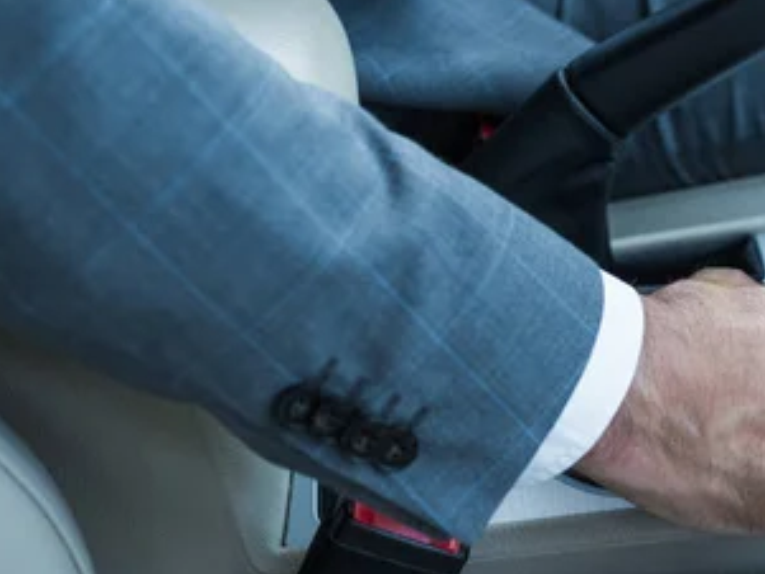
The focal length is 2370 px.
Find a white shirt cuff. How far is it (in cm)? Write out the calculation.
Position in the image: (595, 384)
Opposite edges: (545, 481), (636, 293)
Size in the image = √((636 - 545)² + (481 - 293)²) = 209 px
Real size ≈ 7.4 cm
Depth = focal length · real size / size in the image = 2370 · 7.4 / 209 = 83.9 cm
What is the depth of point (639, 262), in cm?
110.8
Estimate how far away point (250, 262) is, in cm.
75.1
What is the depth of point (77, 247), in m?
0.737
